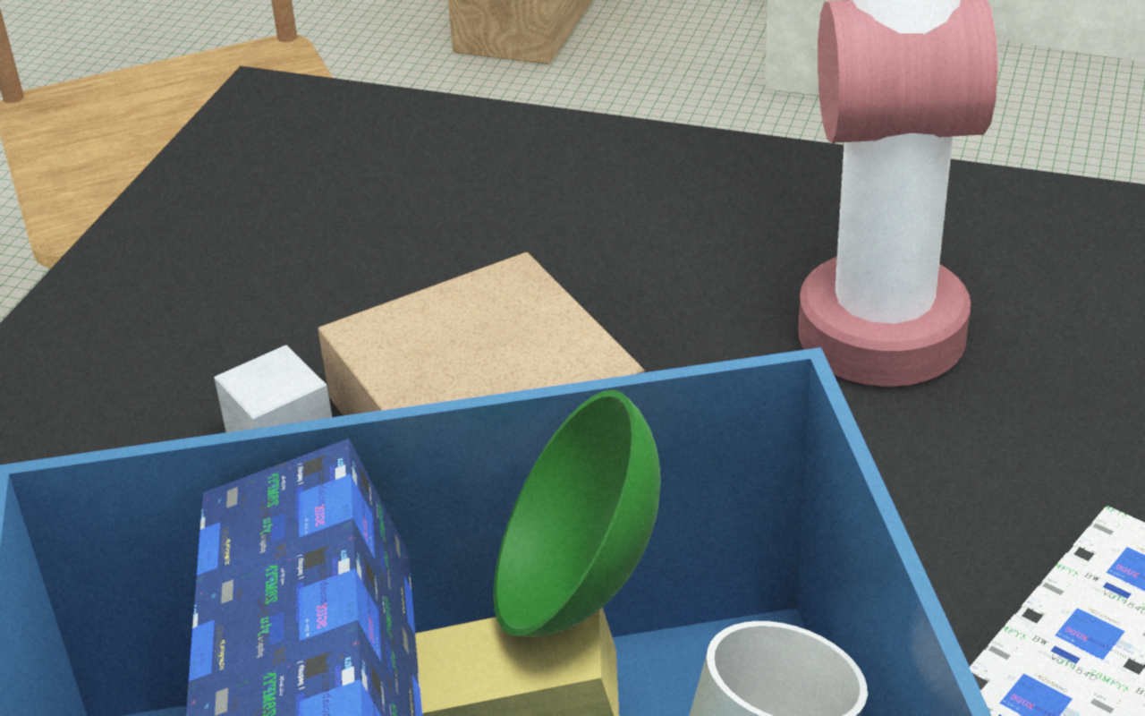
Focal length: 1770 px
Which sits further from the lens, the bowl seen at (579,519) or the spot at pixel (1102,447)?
the spot at pixel (1102,447)

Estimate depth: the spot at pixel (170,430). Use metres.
~1.064 meters

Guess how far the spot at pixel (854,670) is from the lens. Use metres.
~0.754 meters

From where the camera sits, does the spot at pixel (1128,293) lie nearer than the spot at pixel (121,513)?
no

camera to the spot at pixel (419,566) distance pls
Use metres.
~0.860 meters

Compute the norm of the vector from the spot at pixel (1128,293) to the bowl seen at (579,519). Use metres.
~0.499 meters

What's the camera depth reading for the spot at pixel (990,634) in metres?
~0.910 meters

